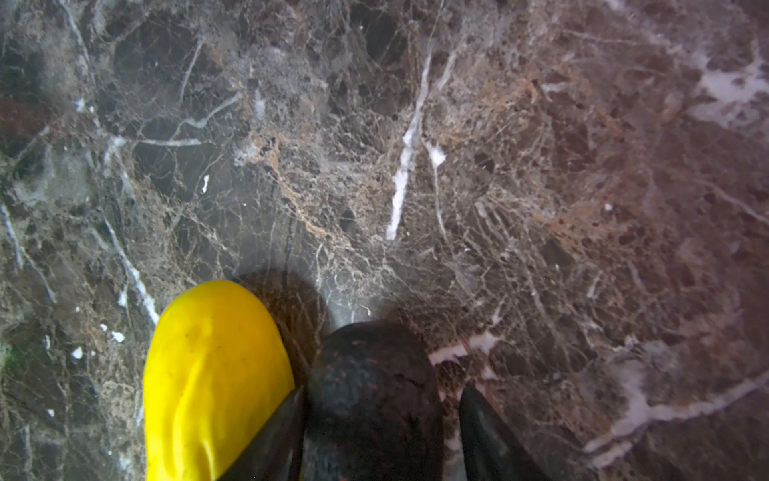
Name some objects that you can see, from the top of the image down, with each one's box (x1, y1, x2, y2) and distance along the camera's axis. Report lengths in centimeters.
- yellow oval object: [143, 280, 294, 481], 9.2 cm
- black oval object: [303, 322, 443, 481], 7.9 cm

